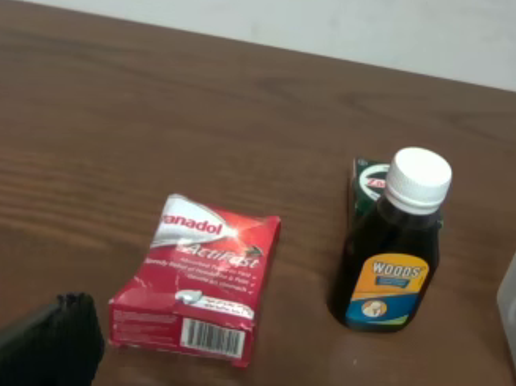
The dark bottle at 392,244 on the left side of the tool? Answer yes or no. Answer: No.
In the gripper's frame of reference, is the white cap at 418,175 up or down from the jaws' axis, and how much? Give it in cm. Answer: Down: 5.3 centimetres.
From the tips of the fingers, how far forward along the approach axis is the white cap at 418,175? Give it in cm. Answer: ~14.1 centimetres.
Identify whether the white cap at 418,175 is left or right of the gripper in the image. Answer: Right.
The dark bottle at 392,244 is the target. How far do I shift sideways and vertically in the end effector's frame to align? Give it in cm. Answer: Right: 3.2 centimetres and down: 9.1 centimetres.
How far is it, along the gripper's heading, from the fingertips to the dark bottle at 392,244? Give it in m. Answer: ~0.137 metres.
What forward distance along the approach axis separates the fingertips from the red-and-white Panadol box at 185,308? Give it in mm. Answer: ~113 millimetres.
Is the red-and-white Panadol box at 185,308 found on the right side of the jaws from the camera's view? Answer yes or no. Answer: No.
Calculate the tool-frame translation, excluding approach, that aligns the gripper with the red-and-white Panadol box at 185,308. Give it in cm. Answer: Left: 6.9 centimetres and down: 11.0 centimetres.
